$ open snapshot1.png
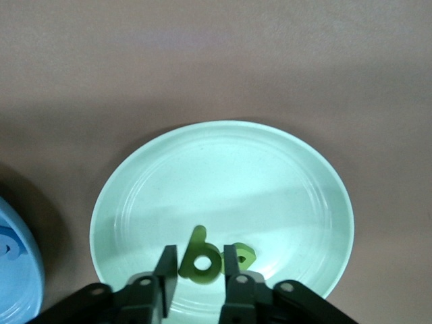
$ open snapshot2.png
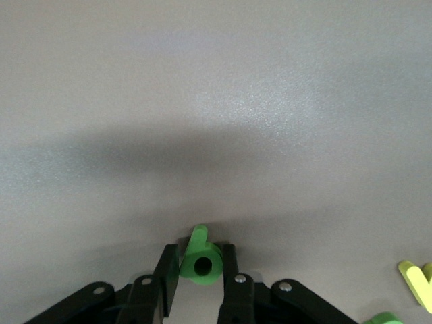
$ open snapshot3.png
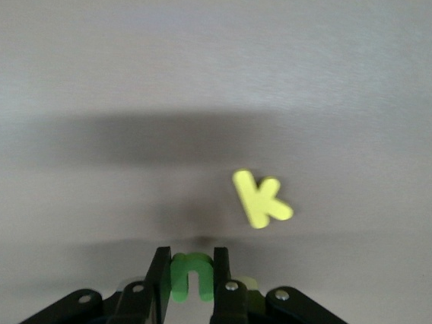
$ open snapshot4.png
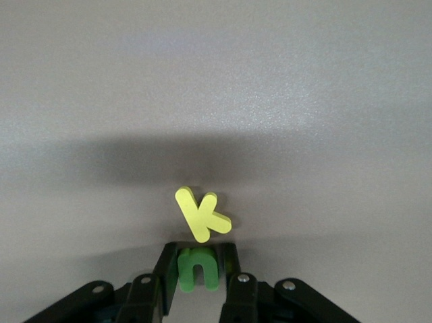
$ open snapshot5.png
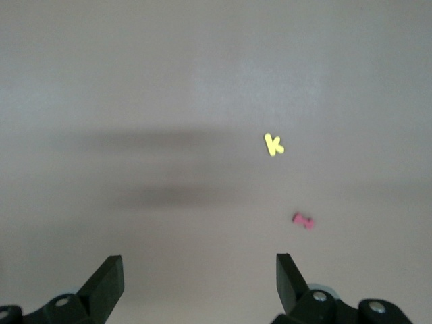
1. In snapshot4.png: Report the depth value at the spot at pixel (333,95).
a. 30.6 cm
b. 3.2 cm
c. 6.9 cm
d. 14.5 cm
d
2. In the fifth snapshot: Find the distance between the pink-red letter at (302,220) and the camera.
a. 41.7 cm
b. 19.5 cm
a
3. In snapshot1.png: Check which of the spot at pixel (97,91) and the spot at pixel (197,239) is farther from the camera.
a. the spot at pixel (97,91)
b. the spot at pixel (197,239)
a
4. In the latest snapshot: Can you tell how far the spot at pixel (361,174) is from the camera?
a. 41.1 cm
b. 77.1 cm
a
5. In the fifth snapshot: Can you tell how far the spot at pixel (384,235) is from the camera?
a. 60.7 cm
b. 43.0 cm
b
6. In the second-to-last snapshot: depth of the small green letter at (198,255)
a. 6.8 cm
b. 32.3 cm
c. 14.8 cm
c
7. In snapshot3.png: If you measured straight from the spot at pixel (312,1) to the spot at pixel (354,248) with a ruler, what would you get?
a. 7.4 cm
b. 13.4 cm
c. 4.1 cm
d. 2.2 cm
b
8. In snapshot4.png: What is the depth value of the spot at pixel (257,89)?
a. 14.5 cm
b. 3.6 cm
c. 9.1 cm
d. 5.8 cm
a
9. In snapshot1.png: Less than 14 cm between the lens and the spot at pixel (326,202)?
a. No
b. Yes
a
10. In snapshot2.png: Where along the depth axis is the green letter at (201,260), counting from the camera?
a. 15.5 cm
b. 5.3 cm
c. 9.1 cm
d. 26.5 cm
a
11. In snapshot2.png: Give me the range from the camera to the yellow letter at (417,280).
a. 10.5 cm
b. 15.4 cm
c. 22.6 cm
b
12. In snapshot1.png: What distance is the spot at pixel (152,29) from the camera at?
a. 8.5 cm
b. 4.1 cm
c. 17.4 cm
c
